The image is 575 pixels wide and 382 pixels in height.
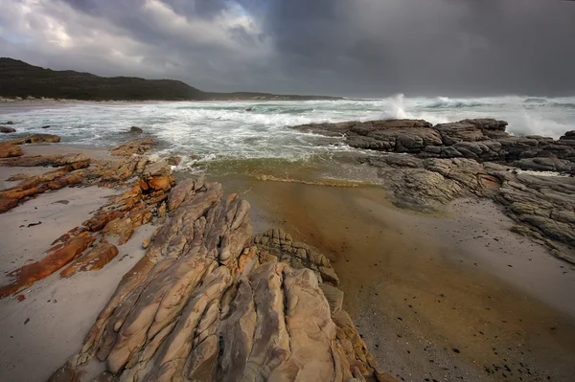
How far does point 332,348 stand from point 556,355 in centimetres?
473

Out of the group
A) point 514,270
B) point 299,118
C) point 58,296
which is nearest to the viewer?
point 58,296

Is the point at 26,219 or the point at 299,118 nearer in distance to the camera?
the point at 26,219

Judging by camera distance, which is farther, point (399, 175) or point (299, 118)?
point (299, 118)

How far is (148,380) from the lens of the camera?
310 cm

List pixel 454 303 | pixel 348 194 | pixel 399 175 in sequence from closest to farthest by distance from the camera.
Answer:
1. pixel 454 303
2. pixel 348 194
3. pixel 399 175

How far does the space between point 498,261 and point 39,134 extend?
1219 inches

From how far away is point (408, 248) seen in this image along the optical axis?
7.59 meters

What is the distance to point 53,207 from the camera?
7629 mm

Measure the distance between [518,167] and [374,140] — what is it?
31.2 ft

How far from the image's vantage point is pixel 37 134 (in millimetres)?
20453

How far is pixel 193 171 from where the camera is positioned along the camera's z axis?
45.5 ft

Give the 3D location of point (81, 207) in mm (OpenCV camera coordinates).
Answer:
(-6560, 520, 7703)

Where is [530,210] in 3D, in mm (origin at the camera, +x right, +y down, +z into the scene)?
(9278, 732, 9219)

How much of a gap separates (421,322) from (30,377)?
6.70 m

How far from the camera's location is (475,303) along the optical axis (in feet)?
18.7

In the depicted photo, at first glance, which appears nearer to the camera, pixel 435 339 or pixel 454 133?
pixel 435 339

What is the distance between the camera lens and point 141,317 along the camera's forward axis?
3.76m

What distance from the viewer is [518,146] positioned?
17.6 meters

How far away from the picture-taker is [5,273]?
485 cm

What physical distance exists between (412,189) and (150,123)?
107ft

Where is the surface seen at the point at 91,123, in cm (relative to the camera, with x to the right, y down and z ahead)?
(-2346, -814, 2889)

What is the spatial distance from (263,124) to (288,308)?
29.1 meters
